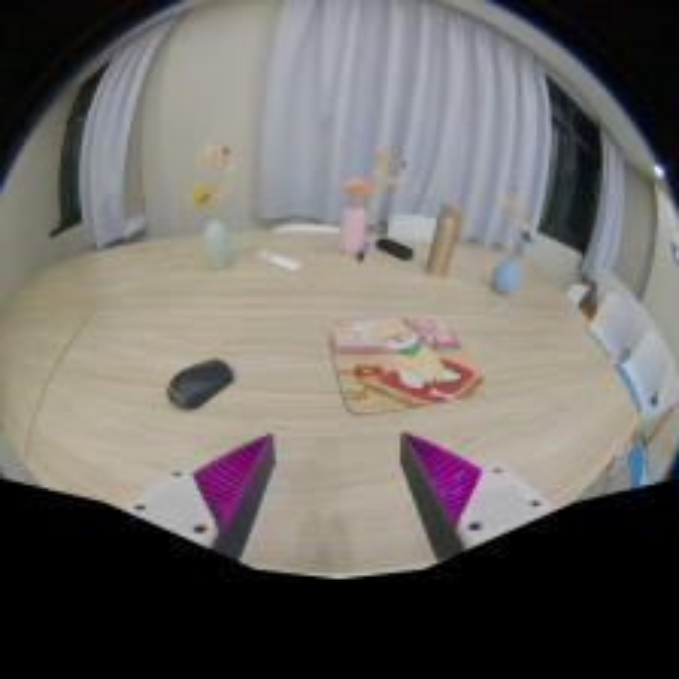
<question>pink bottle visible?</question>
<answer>Yes.</answer>
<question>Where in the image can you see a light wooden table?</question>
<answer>(304, 456)</answer>
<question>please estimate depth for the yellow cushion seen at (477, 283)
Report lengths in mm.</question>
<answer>I don't see a yellow cushion.</answer>
